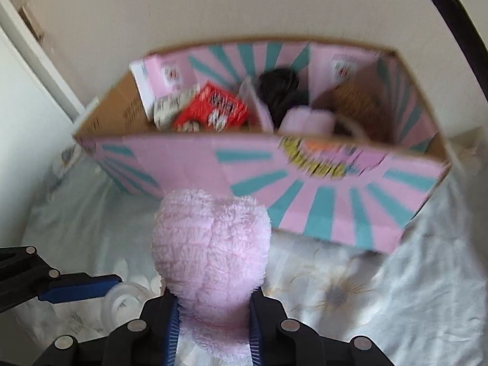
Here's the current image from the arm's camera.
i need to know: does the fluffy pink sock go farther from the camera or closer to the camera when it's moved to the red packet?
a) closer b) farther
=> b)
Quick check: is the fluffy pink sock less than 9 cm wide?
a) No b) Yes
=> b)
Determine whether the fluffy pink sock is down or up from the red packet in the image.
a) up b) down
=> b)
